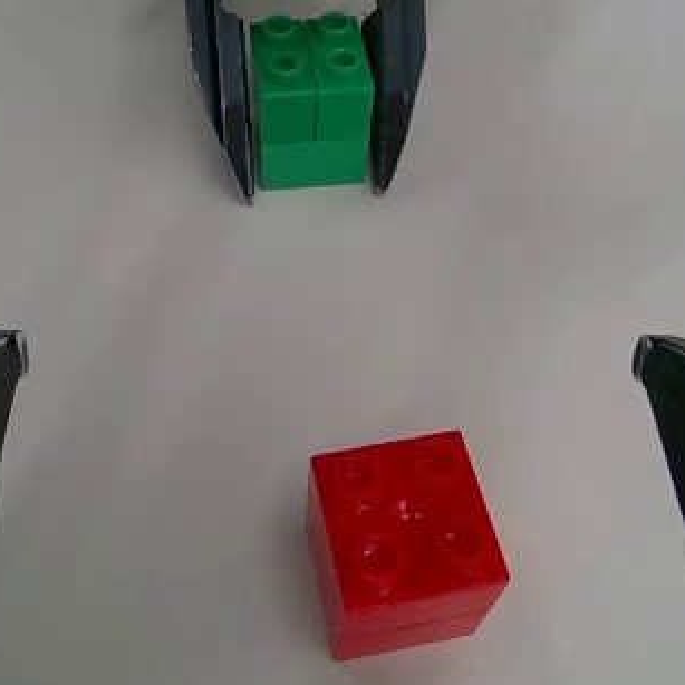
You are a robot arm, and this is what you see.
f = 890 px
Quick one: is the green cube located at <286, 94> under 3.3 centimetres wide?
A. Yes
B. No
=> A.
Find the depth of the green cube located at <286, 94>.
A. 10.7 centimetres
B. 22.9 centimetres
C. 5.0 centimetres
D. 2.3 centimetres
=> B.
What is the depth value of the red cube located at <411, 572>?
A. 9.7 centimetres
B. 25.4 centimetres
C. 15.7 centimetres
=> C.
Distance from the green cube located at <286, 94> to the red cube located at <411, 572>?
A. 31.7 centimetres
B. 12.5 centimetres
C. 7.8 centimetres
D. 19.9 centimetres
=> B.
